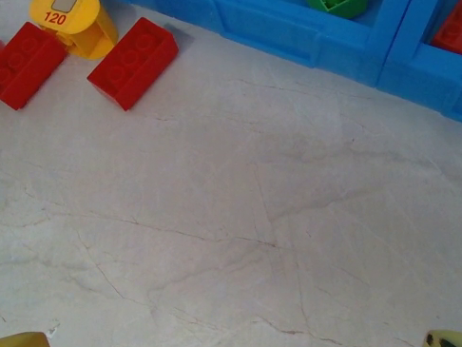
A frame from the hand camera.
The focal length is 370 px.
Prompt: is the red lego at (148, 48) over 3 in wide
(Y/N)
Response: N.

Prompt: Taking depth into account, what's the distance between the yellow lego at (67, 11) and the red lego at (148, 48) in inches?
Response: 3 in.

